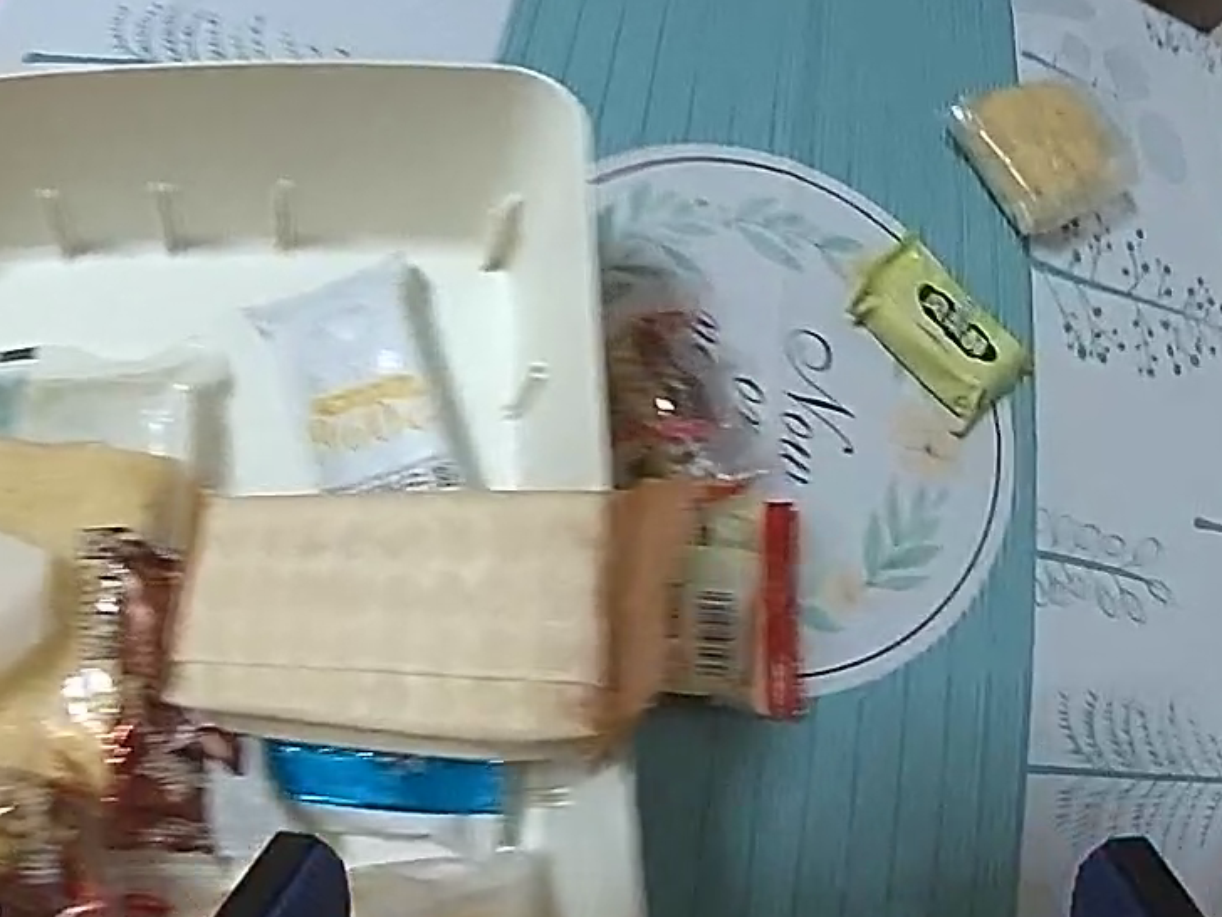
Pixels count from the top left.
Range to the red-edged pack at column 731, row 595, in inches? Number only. 12.4
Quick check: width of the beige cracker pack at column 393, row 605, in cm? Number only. 5.7
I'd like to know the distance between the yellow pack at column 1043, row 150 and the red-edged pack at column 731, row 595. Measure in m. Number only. 0.235
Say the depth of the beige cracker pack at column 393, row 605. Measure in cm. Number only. 22.4
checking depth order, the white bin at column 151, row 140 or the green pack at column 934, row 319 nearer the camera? white bin
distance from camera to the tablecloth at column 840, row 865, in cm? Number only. 32.3
